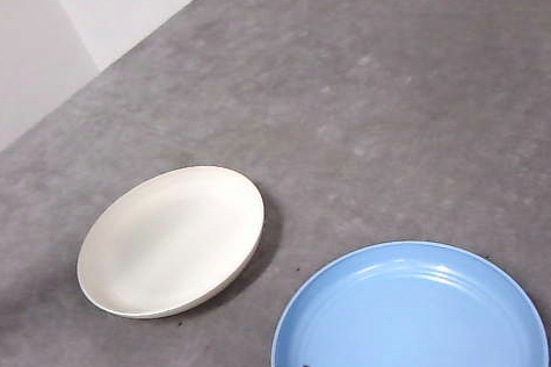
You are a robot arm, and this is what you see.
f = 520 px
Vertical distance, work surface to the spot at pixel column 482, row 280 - 18 millimetres
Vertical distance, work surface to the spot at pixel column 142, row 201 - 16 millimetres
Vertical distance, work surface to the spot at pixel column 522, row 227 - 0 millimetres
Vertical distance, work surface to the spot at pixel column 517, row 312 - 18 millimetres
